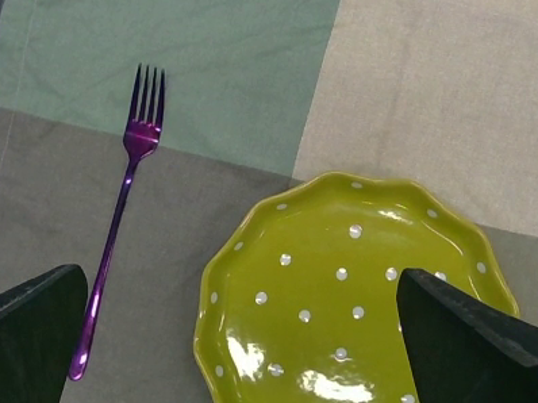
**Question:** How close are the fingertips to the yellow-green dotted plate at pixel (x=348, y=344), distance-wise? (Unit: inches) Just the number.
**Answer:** 8.0

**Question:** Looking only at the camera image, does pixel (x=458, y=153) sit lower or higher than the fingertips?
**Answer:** higher

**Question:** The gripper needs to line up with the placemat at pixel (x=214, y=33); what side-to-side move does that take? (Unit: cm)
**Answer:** 2.6 to the left

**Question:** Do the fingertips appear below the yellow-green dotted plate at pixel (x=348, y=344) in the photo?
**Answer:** nope

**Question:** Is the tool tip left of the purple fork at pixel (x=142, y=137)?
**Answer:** nope

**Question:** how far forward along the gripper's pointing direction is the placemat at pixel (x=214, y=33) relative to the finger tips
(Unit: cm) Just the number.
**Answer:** 23.2

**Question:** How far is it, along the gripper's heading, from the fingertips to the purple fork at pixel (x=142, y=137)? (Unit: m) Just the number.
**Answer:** 0.180

